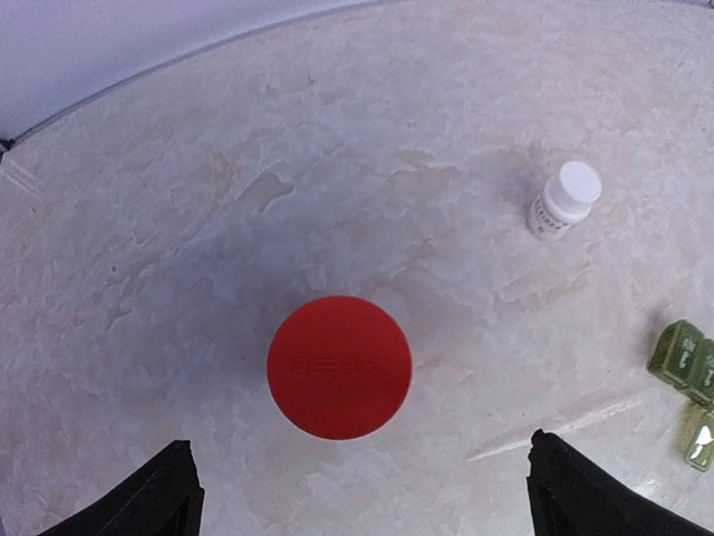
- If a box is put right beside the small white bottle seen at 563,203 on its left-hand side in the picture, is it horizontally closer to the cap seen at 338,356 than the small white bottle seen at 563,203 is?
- Yes
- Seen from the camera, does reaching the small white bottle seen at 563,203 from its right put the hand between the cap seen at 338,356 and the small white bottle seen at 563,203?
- No
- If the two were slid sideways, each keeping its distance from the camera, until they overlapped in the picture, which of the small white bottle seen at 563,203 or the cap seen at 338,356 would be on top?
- The cap
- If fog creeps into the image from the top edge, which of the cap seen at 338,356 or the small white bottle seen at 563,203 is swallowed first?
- The small white bottle
